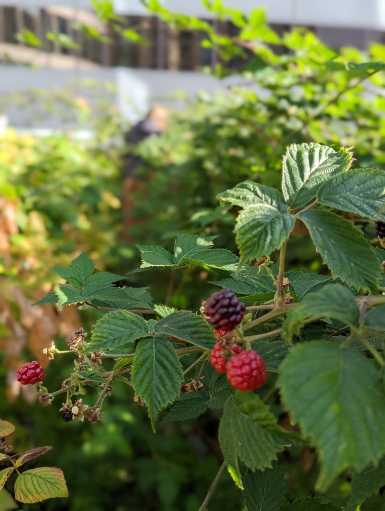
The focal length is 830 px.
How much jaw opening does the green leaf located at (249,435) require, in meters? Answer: 0.033 meters.
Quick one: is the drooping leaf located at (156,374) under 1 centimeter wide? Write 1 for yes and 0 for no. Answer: 0
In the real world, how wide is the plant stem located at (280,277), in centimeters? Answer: 0.3 centimeters.
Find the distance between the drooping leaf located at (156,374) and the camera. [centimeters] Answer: 40.7 centimeters.
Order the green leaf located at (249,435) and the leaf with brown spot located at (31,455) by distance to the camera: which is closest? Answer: The green leaf.
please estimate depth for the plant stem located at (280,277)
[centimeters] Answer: 40.6 centimeters.
